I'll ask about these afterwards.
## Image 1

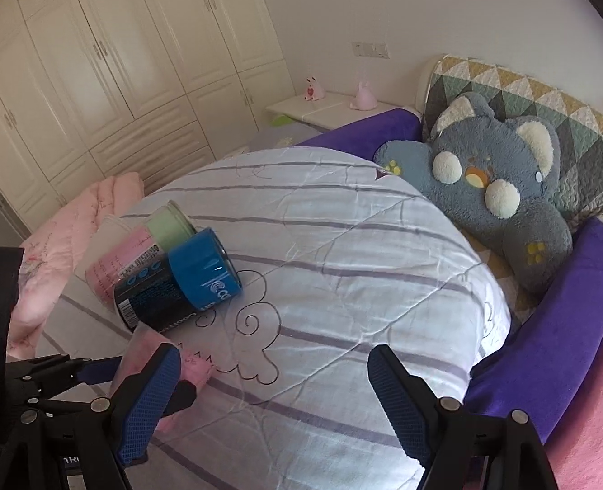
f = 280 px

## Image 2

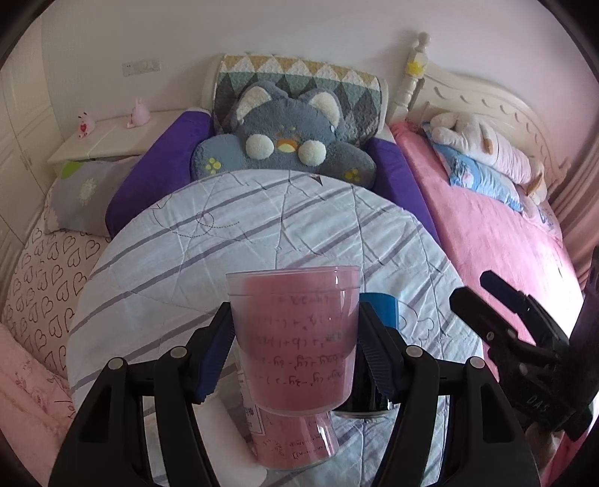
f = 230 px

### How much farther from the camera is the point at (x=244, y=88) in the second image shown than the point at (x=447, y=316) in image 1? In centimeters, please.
53.4 centimeters.

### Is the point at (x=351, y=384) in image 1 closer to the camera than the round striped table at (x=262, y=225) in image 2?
Yes.

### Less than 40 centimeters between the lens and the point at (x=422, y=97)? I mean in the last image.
No.

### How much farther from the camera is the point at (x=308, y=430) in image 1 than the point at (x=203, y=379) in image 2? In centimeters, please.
8.8 centimeters.

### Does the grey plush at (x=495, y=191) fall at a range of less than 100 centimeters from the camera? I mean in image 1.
Yes.

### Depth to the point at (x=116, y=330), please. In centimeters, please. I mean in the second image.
18.9 centimeters.

